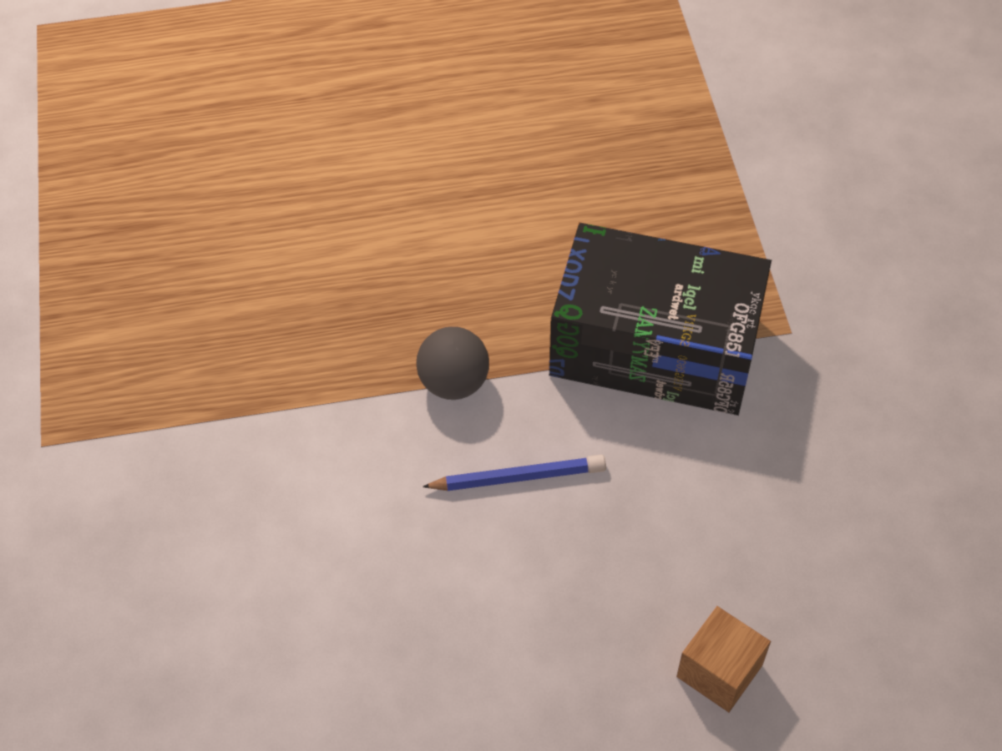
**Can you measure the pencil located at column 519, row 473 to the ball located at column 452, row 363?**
73 mm.

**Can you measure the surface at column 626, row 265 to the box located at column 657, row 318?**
40 mm.

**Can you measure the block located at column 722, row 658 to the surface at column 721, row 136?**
386 mm.

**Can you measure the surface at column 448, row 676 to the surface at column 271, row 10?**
519 mm.

